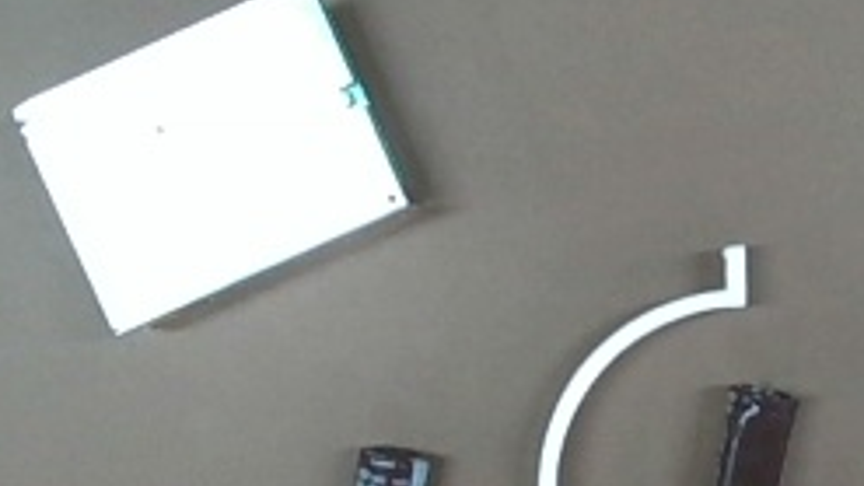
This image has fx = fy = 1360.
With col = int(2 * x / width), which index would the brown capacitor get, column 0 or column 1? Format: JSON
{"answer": "column 1"}
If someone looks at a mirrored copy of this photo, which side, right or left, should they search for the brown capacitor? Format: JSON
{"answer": "left"}
